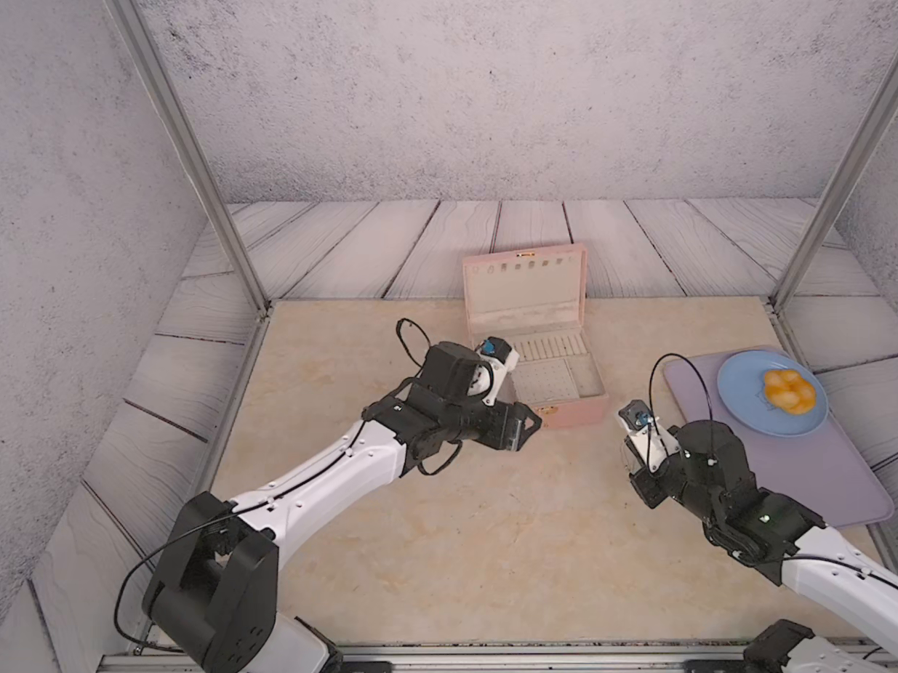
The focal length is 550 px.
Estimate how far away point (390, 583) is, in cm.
84.5
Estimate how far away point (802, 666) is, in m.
0.615
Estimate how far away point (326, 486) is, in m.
0.513
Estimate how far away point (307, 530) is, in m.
0.493
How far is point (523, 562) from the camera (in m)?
0.863
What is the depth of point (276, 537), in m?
0.450
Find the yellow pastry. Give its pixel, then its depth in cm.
(787, 390), 103.2 cm
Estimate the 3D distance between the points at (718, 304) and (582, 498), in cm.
58.5
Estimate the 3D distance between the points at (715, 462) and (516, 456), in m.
0.446
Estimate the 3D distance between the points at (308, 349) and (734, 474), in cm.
86.1
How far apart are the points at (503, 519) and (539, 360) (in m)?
0.301
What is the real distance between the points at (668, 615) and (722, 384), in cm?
44.5
